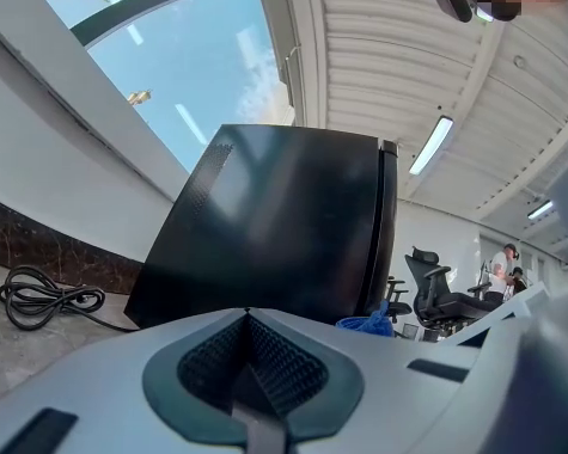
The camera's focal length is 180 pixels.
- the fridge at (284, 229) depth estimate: 269 mm
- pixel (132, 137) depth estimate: 269 mm
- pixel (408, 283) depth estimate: 3255 mm
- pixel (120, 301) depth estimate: 301 mm
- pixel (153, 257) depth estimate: 270 mm
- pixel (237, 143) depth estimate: 345 mm
